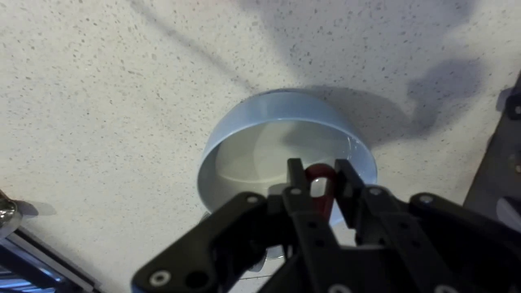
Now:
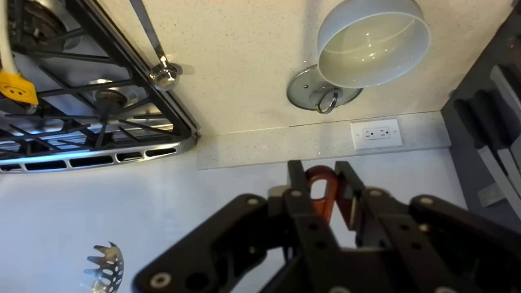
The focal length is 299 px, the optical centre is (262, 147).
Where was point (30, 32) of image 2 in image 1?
out of view
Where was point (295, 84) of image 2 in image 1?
hidden
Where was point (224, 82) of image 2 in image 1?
[106, 224]
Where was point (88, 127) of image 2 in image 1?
out of view
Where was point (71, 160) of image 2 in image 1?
out of view
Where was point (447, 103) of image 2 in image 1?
hidden
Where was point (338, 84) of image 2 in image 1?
hidden
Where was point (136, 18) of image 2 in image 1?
out of view
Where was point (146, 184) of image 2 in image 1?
out of view
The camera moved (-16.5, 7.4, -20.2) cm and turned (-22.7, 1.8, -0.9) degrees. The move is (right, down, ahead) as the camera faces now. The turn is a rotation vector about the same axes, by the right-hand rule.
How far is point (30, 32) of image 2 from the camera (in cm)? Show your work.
Same point in image 1: out of view, so can't triangulate
Estimated depth ≈ 49.8 cm
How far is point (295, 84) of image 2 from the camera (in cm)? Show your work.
Same point in image 1: hidden, so can't triangulate
Estimated depth ≈ 66.2 cm
